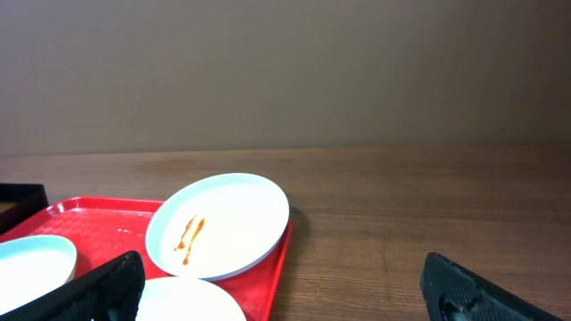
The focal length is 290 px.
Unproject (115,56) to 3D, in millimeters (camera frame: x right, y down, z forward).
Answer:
(-341, -210, 586)

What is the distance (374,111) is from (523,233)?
31.6 centimetres

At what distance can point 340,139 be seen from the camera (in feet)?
2.017

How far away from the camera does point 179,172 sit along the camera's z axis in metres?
0.569

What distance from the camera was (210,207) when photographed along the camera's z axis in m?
0.419

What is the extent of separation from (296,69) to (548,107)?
0.479 metres

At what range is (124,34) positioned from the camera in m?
0.565

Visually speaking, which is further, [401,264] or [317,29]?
[317,29]

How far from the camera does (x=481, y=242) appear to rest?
341 millimetres

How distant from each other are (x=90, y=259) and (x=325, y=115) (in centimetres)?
45.8

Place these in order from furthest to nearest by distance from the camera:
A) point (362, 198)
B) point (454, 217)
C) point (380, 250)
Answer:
point (362, 198) → point (454, 217) → point (380, 250)

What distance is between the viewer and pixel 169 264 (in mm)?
336

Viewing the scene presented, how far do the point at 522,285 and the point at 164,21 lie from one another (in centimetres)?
65.8

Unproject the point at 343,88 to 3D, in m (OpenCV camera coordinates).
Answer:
(0.118, -0.138, 0.567)

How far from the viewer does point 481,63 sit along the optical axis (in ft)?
1.703

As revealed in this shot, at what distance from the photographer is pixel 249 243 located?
358 millimetres

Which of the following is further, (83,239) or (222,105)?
(222,105)

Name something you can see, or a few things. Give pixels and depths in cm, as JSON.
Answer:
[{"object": "tray", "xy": [89, 211], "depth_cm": 46.0}]
